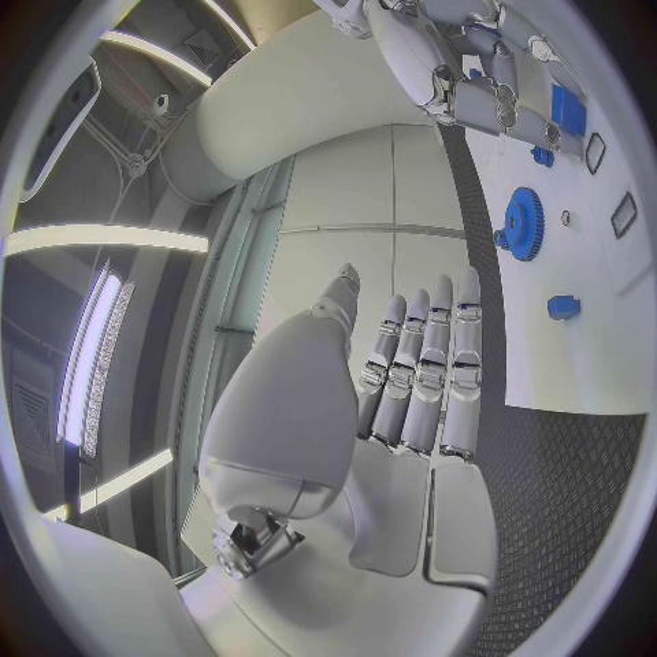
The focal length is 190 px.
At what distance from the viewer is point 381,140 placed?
120.1cm

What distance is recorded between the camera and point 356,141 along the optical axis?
1.269 m

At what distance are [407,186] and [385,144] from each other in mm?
443

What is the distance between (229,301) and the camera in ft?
6.465

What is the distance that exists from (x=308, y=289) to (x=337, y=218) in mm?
462

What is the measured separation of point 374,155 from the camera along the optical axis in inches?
47.13

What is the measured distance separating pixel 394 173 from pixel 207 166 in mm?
1707

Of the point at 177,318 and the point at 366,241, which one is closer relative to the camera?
the point at 366,241

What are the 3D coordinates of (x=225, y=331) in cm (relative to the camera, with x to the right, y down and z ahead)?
(-121.4, -1.4, 193.5)

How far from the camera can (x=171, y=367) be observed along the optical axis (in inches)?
56.74

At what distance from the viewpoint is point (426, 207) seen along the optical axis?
1.024 m

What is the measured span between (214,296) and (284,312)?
1.188 metres

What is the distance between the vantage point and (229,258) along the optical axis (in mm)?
1903

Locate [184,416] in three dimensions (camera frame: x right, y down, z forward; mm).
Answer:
(-1619, 739, 1597)

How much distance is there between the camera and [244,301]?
6.240ft

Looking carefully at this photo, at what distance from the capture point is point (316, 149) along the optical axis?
1.381 meters

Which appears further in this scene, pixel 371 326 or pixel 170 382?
pixel 170 382

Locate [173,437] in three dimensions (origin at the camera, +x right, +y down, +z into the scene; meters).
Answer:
(-1.673, 0.886, 1.434)

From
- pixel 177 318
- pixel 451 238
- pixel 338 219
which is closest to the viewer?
pixel 451 238

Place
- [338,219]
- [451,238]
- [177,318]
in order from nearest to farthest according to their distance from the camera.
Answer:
[451,238]
[338,219]
[177,318]

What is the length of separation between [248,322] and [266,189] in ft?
4.723

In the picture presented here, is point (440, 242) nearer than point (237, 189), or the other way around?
point (440, 242)

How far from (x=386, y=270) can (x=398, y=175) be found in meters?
0.642
